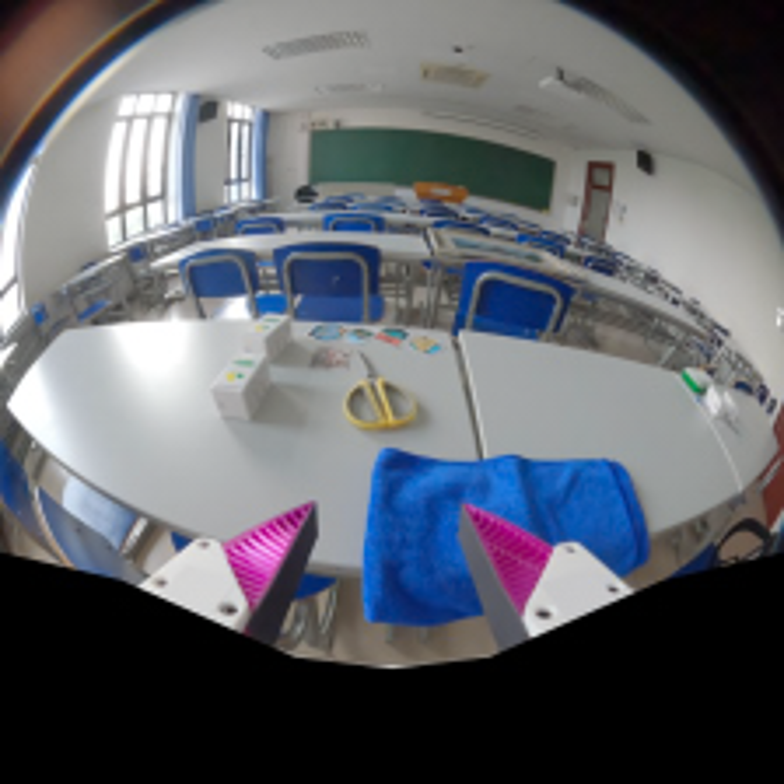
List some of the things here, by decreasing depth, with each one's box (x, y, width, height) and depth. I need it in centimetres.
- green chalkboard: [312, 130, 244, 80], 489.0 cm
- brown door: [578, 161, 38, 81], 402.4 cm
- blue chair: [584, 256, 36, 20], 172.0 cm
- blue chair: [322, 214, 63, 17], 171.1 cm
- blue chair: [234, 217, 53, 17], 158.0 cm
- blue chair: [273, 242, 112, 80], 102.3 cm
- blue chair: [178, 248, 109, 70], 96.1 cm
- blue chair: [452, 259, 122, 81], 91.5 cm
- white box: [242, 315, 48, 45], 39.1 cm
- yellow scissors: [343, 354, 73, 76], 34.9 cm
- white box: [210, 354, 60, 66], 29.6 cm
- blue towel: [364, 448, 287, 178], 19.5 cm

